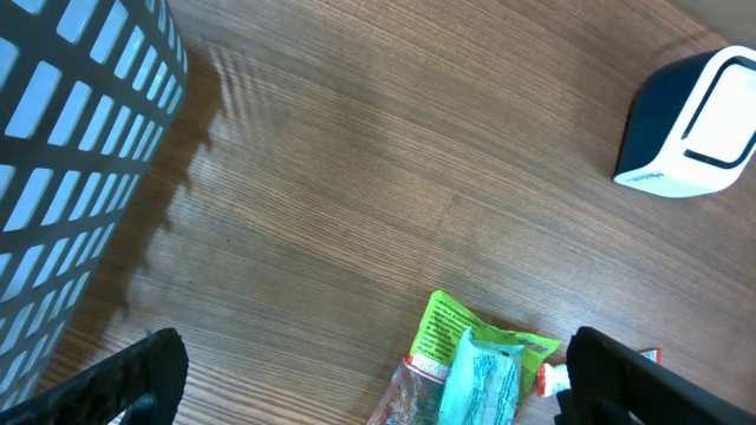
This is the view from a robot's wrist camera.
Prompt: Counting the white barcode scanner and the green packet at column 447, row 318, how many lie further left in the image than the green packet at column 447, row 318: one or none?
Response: None

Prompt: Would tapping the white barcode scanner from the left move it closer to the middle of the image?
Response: No

